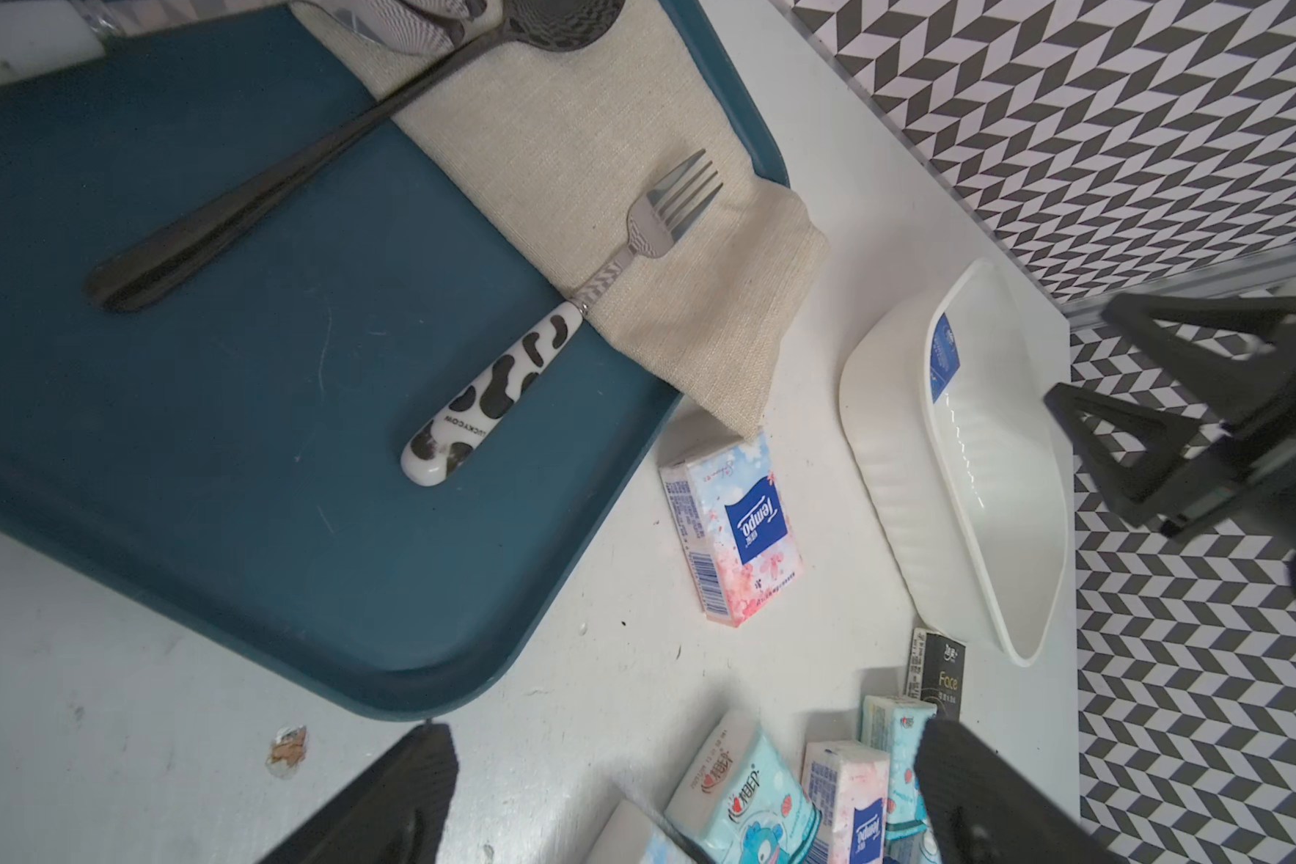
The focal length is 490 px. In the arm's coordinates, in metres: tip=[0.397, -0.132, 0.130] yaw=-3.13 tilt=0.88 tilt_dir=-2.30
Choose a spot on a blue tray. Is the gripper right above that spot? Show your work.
Blue tray: pixel (221, 441)
Going straight down, the gripper lands at: (469, 631)
Gap right in the picture ≈ -0.072 m
Gap up in the picture ≈ 0.058 m
Picture right, in the arm's axes = (cos(yaw), sin(yaw)) = (cos(-3.13), sin(-3.13)) = (-1.000, -0.012)
Picture up, in the arm's axes = (-sin(yaw), cos(yaw)) = (0.012, -1.000)
Move = gap right × picture right + gap up × picture up = -0.072 × (-1.000, -0.012) + 0.058 × (0.012, -1.000) = (0.073, -0.057) m
Target = tip + move = (0.397, -0.132) + (0.073, -0.057) = (0.470, -0.189) m
Length of the move = √(0.073² + (-0.057)²) = 0.093 m
Lined up (within 0.02 m)? 0.093 ≥ 0.02, so no
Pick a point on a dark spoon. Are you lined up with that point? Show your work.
Dark spoon: pixel (298, 166)
Going straight down, the gripper lands at: (469, 631)
Gap right in the picture ≈ -0.061 m
Gap up in the picture ≈ 0.137 m
Picture right, in the arm's axes = (cos(yaw), sin(yaw)) = (cos(-3.13), sin(-3.13)) = (-1.000, -0.012)
Picture up, in the arm's axes = (-sin(yaw), cos(yaw)) = (0.012, -1.000)
Move = gap right × picture right + gap up × picture up = -0.061 × (-1.000, -0.012) + 0.137 × (0.012, -1.000) = (0.063, -0.136) m
Target = tip + move = (0.397, -0.132) + (0.063, -0.136) = (0.460, -0.268) m
Length of the move = √(0.063² + (-0.136)²) = 0.150 m
Lined up (within 0.02 m)? 0.150 ≥ 0.02, so no
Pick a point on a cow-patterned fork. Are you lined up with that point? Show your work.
Cow-patterned fork: pixel (564, 320)
Going straight down, the gripper lands at: (469, 631)
Gap right in the picture ≈ 0.024 m
Gap up in the picture ≈ 0.109 m
Picture right, in the arm's axes = (cos(yaw), sin(yaw)) = (cos(-3.13), sin(-3.13)) = (-1.000, -0.012)
Picture up, in the arm's axes = (-sin(yaw), cos(yaw)) = (0.012, -1.000)
Move = gap right × picture right + gap up × picture up = 0.024 × (-1.000, -0.012) + 0.109 × (0.012, -1.000) = (-0.023, -0.109) m
Target = tip + move = (0.397, -0.132) + (-0.023, -0.109) = (0.374, -0.241) m
Length of the move = √((-0.023)² + (-0.109)²) = 0.111 m
Lined up (within 0.02 m)? 0.111 ≥ 0.02, so no
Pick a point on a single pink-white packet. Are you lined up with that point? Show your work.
Single pink-white packet: pixel (735, 532)
Going straight down, the gripper lands at: (469, 631)
Gap right in the picture ≈ 0.115 m
Gap up in the picture ≈ 0.032 m
Picture right, in the arm's axes = (cos(yaw), sin(yaw)) = (cos(-3.13), sin(-3.13)) = (-1.000, -0.012)
Picture up, in the arm's axes = (-sin(yaw), cos(yaw)) = (0.012, -1.000)
Move = gap right × picture right + gap up × picture up = 0.115 × (-1.000, -0.012) + 0.032 × (0.012, -1.000) = (-0.115, -0.033) m
Target = tip + move = (0.397, -0.132) + (-0.115, -0.033) = (0.282, -0.165) m
Length of the move = √((-0.115)² + (-0.033)²) = 0.120 m
Lined up (within 0.02 m)? 0.120 ≥ 0.02, so no
